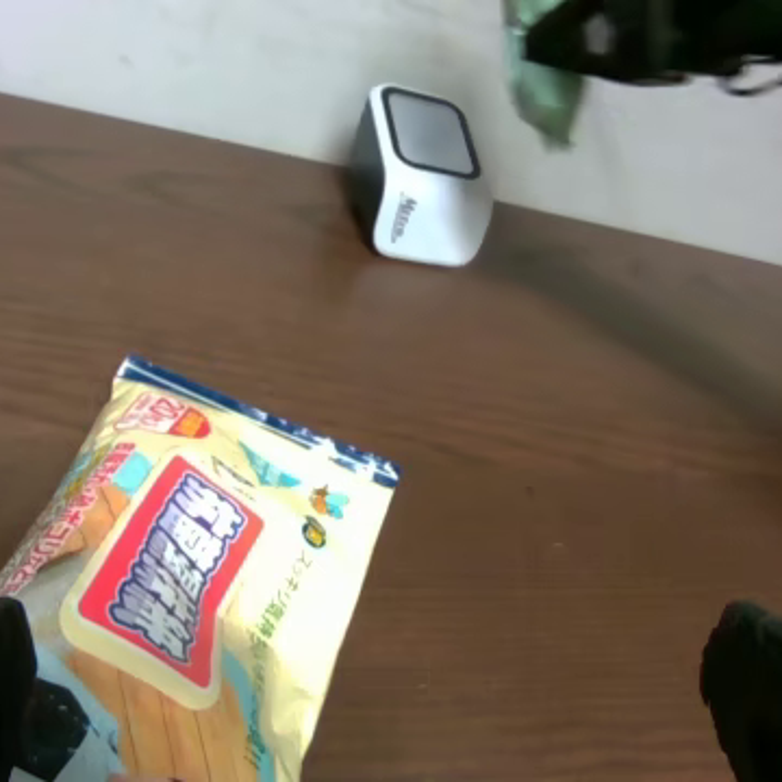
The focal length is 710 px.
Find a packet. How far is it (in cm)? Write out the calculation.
Position in the image: (183, 572)
Opposite edges: (17, 547), (337, 653)
Size in pixels = sqrt((337 - 17)^2 + (653 - 547)^2) = 337 px
Real size: about 11.4 cm
Depth = focal length * real size / size in pixels = 710 * 11.4 / 337 = 24.0 cm
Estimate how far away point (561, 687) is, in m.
0.29
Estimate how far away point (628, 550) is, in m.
0.37
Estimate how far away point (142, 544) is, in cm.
21.7
